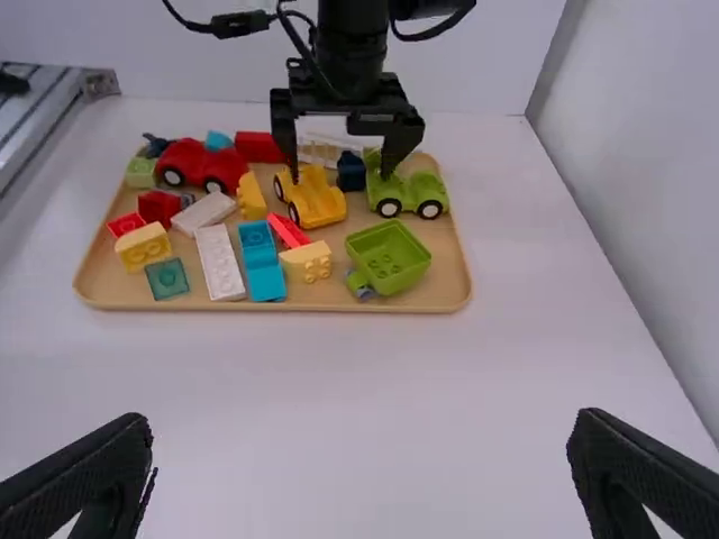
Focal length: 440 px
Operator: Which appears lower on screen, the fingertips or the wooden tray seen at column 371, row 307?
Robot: In the image, the fingertips appear lower than the wooden tray seen at column 371, row 307.
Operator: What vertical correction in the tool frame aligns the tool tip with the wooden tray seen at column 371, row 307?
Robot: Shift 13.6 centimetres down.
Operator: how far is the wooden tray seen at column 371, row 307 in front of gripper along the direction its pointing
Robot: 29.0 centimetres from the fingertips.
